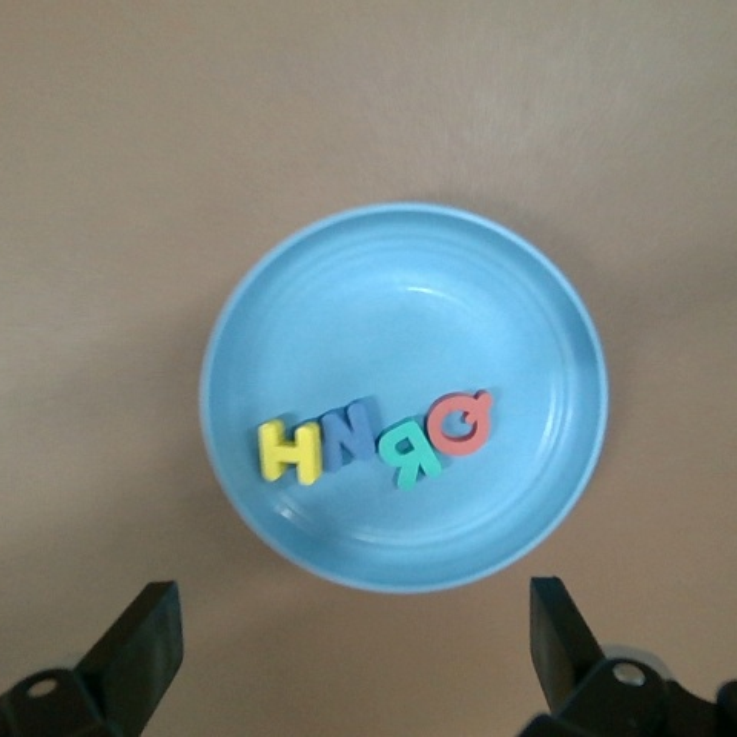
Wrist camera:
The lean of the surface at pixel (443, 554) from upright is 62 degrees.
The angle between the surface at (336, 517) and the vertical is 77 degrees.
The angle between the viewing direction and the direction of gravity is 14 degrees.
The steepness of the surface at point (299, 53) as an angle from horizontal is 0 degrees.
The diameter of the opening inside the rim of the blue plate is 0.192 m.
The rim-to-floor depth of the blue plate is 0.021 m.
